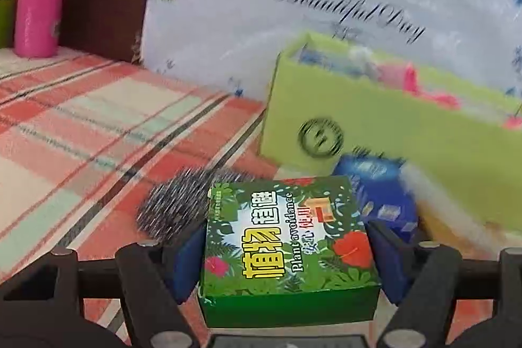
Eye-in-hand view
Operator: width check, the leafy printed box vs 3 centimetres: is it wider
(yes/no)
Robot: Yes.
